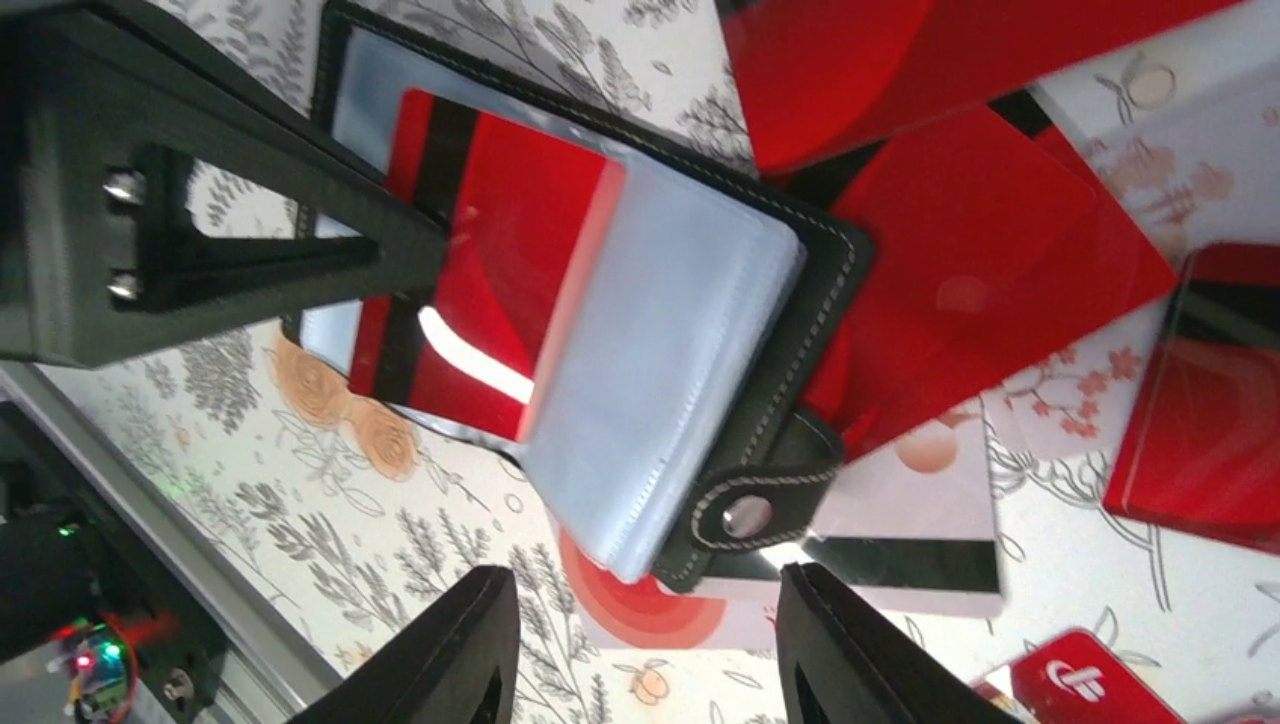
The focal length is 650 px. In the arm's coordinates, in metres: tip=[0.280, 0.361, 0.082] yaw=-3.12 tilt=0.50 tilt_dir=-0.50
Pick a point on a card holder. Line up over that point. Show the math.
Card holder: at (770, 463)
Where the gripper would land: (761, 481)
Offset right in the picture ≈ 0.000 m
Offset up in the picture ≈ 0.002 m
Picture right, in the arm's axes = (cos(yaw), sin(yaw)) = (cos(-3.12), sin(-3.12)) = (-1.000, -0.022)
Picture up, in the arm's axes = (-sin(yaw), cos(yaw)) = (0.022, -1.000)
Move = offset right × picture right + offset up × picture up = 0.000 × (-1.000, -0.022) + 0.002 × (0.022, -1.000) = (0.000, -0.002) m
Goal = tip + move = (0.280, 0.361) + (0.000, -0.002) = (0.280, 0.359) m
Distance to move = √(0.000² + (-0.002)²) = 0.002 m
Lined up before the move (within 0.02 m)? 0.002 < 0.02, so yes
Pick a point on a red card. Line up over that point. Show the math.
Red card: at (521, 189)
Where the gripper would land: (761, 481)
Offset right in the picture ≈ -0.063 m
Offset up in the picture ≈ 0.063 m
Picture right, in the arm's axes = (cos(yaw), sin(yaw)) = (cos(-3.12), sin(-3.12)) = (-1.000, -0.022)
Picture up, in the arm's axes = (-sin(yaw), cos(yaw)) = (0.022, -1.000)
Move = offset right × picture right + offset up × picture up = -0.063 × (-1.000, -0.022) + 0.063 × (0.022, -1.000) = (0.064, -0.062) m
Goal = tip + move = (0.280, 0.361) + (0.064, -0.062) = (0.344, 0.299) m
Distance to move = √(0.064² + (-0.062)²) = 0.089 m
Lined up before the move (within 0.02 m)? 0.089 ≥ 0.02, so no
